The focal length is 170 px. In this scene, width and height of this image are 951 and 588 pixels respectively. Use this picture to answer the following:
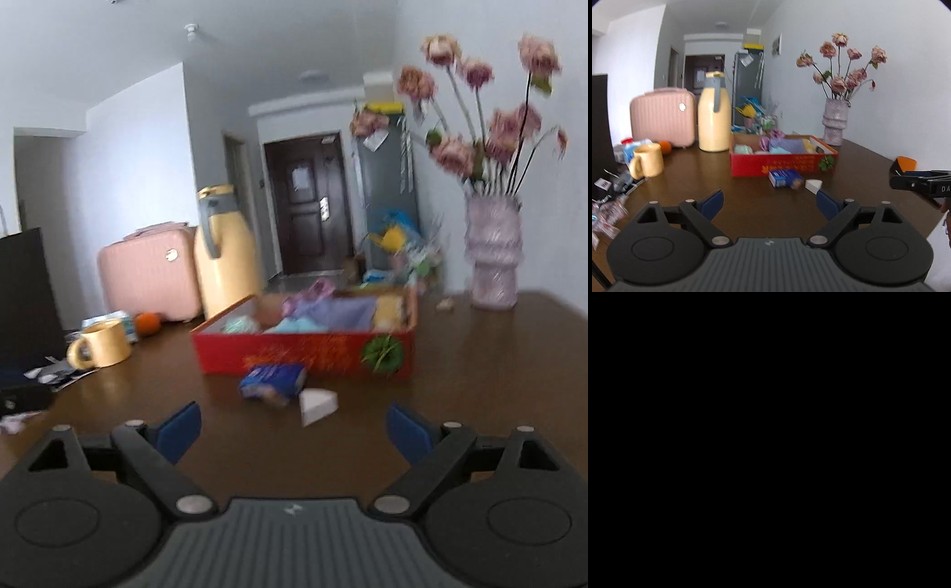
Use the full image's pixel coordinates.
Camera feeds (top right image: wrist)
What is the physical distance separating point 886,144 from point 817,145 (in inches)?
16.53

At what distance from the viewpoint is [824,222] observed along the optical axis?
0.990 ft

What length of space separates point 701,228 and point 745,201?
0.306m

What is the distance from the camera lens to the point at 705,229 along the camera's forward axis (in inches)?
2.54

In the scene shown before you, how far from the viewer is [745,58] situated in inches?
112.20

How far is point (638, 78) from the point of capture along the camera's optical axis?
195.7 cm

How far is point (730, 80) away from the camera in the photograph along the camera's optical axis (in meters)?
4.424

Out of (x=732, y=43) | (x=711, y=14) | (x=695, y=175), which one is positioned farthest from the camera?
(x=732, y=43)

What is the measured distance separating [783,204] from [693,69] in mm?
4970

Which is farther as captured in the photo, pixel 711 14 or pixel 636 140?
pixel 711 14

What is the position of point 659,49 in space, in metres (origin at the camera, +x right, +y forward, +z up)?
(-1.920, 2.019, 1.737)

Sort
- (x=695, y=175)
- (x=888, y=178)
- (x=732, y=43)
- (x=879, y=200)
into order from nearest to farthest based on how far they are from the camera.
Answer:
(x=879, y=200) → (x=695, y=175) → (x=888, y=178) → (x=732, y=43)

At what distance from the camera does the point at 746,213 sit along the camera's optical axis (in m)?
0.321

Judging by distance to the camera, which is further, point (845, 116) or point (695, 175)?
point (845, 116)

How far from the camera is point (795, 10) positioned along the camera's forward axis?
1.529 metres

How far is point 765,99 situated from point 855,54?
8.032 ft

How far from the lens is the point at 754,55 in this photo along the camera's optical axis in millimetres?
2876

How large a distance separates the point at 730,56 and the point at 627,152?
470.2 centimetres

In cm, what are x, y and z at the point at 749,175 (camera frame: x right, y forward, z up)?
(-6.0, 46.3, -6.9)

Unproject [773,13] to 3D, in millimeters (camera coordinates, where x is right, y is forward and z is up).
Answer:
(42, 2296, 2458)

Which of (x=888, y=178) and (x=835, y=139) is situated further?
(x=835, y=139)

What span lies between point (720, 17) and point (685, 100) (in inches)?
132.67

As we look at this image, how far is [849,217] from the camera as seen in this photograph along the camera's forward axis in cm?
7.2
